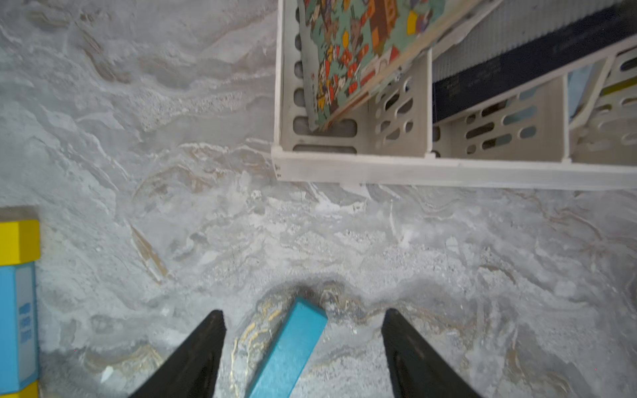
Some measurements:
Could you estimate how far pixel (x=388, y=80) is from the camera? 11.8 cm.
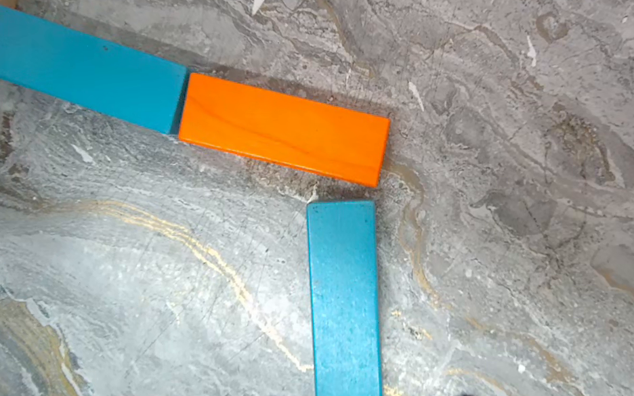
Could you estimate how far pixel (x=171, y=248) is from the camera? 22.9 cm.
